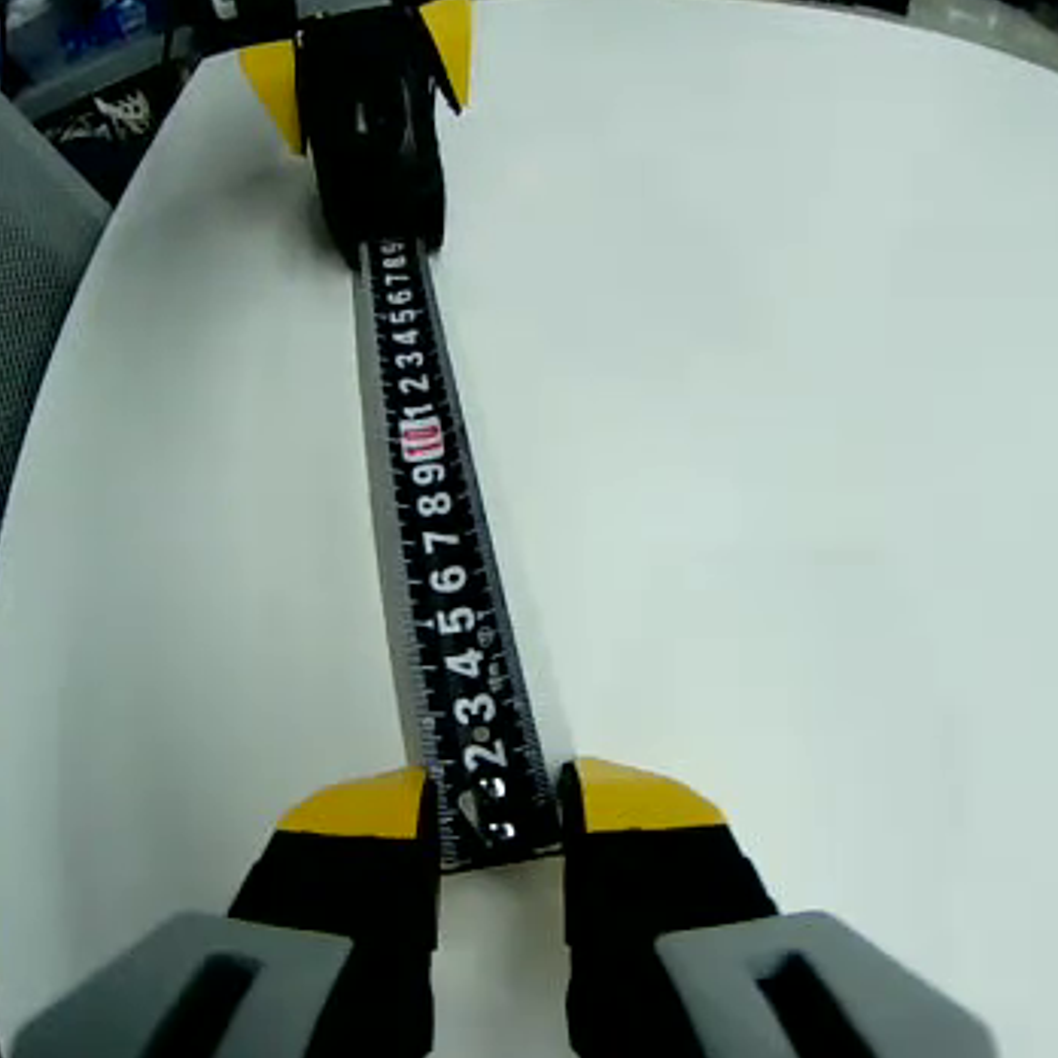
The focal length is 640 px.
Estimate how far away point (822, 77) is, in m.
0.355
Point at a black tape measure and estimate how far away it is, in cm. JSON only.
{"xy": [451, 639], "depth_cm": 13.0}
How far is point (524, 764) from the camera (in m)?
0.112
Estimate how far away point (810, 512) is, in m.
0.159
